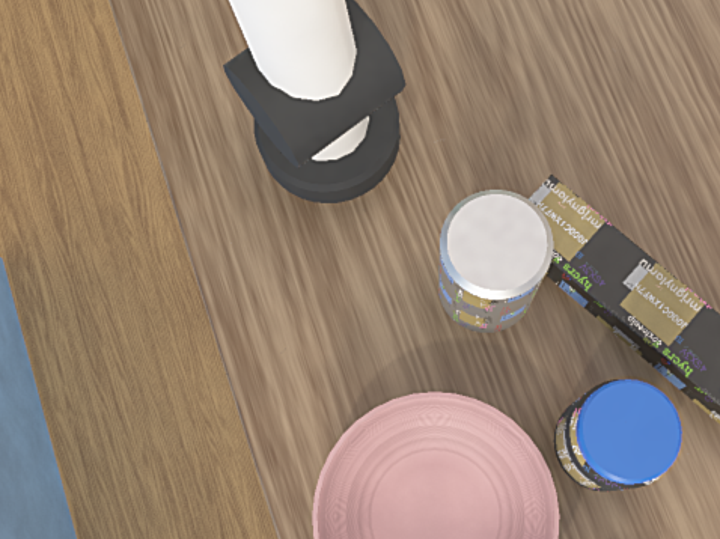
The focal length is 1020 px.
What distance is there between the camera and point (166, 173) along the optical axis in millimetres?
741

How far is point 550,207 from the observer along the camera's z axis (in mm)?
678

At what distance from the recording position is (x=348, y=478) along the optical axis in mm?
666

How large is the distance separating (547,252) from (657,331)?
0.119 metres

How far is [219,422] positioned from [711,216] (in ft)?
2.881

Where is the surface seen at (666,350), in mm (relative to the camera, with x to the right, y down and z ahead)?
(197, 52, 651)

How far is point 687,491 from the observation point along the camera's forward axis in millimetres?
667

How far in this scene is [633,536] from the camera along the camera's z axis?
663 mm

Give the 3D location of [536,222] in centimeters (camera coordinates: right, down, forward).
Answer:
(10.3, -2.7, 59.0)

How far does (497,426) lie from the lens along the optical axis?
2.160 ft

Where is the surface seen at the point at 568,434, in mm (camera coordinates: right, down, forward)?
(123, 98, 603)

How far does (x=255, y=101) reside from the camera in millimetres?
605

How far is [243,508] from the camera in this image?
1.398 metres

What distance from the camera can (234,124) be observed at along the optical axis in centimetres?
74.7
